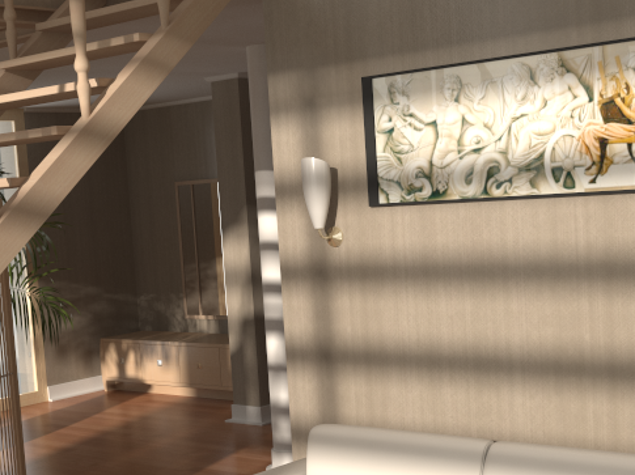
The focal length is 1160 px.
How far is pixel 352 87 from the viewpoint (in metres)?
4.48

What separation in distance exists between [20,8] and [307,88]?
1.42 m

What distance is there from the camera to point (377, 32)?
173 inches

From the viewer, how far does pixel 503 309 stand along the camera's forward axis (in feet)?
13.6

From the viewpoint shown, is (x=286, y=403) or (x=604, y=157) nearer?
(x=604, y=157)

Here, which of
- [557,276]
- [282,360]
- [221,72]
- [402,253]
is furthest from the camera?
[221,72]

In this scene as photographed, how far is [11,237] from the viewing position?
3724 mm

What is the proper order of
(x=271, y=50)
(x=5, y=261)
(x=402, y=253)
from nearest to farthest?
(x=5, y=261), (x=402, y=253), (x=271, y=50)

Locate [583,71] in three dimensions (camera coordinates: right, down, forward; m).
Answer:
(0.86, -0.54, 3.88)

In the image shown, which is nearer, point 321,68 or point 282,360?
point 321,68

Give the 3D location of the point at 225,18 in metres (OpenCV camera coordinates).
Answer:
(-0.43, -1.01, 5.43)

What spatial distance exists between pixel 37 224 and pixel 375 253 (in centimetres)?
133

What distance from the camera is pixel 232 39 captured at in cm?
617

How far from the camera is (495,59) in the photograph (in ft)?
13.4

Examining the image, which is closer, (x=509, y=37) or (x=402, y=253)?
(x=509, y=37)

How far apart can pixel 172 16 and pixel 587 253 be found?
1.76 meters

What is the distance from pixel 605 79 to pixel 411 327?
1161 mm

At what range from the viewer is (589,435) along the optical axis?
13.0ft

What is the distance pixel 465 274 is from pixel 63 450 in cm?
409

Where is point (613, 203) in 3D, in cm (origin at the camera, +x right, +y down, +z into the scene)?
(96, -11, 386)

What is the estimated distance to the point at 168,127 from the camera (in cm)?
983

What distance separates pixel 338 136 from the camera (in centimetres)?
454

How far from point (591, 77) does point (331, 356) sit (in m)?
1.50
